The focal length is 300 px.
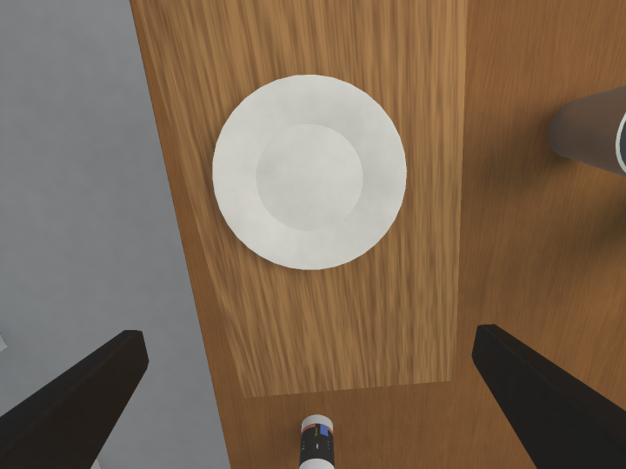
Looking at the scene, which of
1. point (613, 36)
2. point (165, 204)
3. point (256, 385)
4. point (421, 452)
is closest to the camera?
point (613, 36)

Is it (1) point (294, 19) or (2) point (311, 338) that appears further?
(2) point (311, 338)

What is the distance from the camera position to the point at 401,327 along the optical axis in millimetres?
418

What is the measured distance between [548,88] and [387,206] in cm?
20.4

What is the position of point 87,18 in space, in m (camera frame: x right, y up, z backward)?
(-0.672, 0.643, -0.896)

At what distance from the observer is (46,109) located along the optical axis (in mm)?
984

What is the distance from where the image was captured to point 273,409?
47.5cm

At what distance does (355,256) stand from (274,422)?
321 mm

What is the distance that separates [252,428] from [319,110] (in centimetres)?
49.0

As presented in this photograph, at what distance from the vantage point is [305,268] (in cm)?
37.3

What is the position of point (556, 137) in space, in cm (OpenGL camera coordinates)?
(25.6, 10.2, -31.6)

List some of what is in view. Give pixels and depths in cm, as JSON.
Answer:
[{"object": "cup", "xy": [593, 130], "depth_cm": 26.4}, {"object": "plate", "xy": [309, 172], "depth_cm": 34.5}, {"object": "bottle", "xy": [316, 443], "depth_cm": 43.3}]

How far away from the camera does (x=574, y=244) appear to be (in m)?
0.37

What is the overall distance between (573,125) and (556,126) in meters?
0.03

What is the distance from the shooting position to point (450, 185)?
13.81 inches

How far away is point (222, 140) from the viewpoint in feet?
1.06

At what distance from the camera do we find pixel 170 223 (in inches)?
43.56

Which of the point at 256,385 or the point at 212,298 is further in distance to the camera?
the point at 256,385
